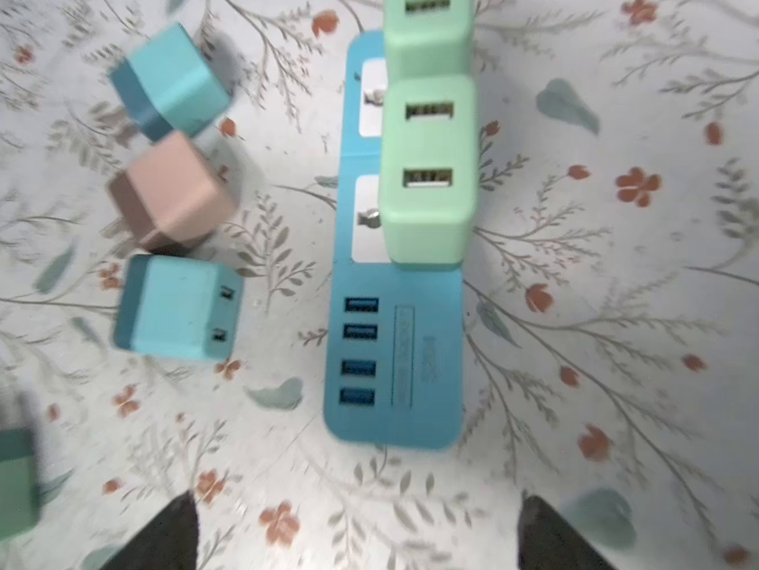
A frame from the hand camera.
From the middle of the image, which direction, right or left, should a sideways sweep go so that it meets the blue socket cube at pixel (182, 296) on its way to the border?
=> left
Which piece, left or right, would the blue socket cube at pixel (182, 296) land in if the picture were sliced top to bottom at a point between the blue socket cube at pixel (182, 296) and the blue power strip?
=> left
If the blue socket cube at pixel (182, 296) is ranked as less distant from the camera than the teal plug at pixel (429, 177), is that ranking wrong or correct?
=> wrong
Suppose both were swapped for identical balls at the same spots. Which ball would appear larger, the blue socket cube at pixel (182, 296) or the teal plug?
=> the teal plug
